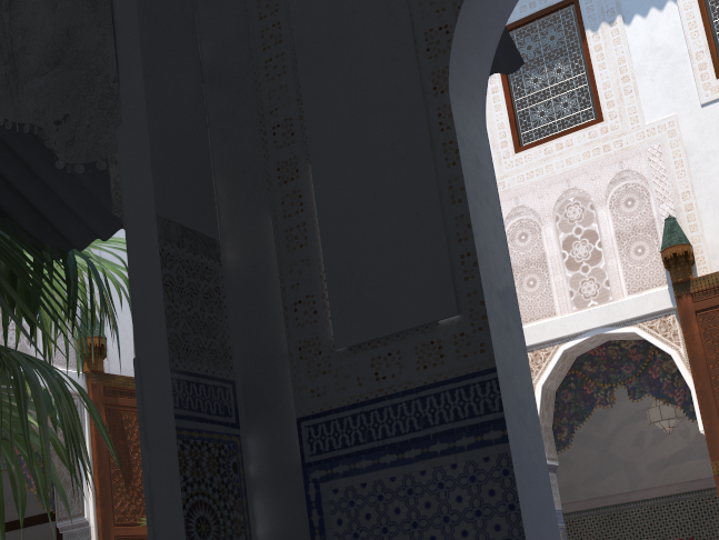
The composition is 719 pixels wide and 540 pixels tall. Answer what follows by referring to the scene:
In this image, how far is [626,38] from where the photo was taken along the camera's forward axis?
6.71m

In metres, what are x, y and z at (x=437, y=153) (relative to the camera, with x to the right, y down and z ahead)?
(0.14, -0.21, 1.79)

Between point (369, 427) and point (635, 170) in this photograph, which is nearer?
point (369, 427)

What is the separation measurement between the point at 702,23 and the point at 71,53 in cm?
542

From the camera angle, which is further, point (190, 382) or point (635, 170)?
point (635, 170)

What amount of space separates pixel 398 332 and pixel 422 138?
0.36 meters

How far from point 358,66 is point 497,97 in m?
5.37

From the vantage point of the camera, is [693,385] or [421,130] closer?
[421,130]

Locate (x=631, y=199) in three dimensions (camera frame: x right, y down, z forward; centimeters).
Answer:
(178, -45, 642)

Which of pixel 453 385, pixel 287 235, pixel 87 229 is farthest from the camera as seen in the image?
pixel 87 229

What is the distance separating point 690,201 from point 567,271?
889mm

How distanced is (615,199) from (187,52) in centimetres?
482

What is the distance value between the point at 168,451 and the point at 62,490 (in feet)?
9.40

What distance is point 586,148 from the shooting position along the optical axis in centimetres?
668

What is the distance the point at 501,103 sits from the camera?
710cm

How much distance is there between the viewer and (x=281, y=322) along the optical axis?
190cm

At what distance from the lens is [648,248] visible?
629cm

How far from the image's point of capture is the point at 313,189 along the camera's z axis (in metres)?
1.91

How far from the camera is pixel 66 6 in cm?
197

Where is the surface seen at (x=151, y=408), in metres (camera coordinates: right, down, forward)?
(-0.35, 0.23, 1.63)

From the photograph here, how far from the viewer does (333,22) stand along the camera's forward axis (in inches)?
77.7

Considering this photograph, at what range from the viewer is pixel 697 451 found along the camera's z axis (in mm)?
8026

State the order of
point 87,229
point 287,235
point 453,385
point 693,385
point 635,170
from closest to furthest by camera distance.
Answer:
point 453,385 < point 287,235 < point 87,229 < point 693,385 < point 635,170
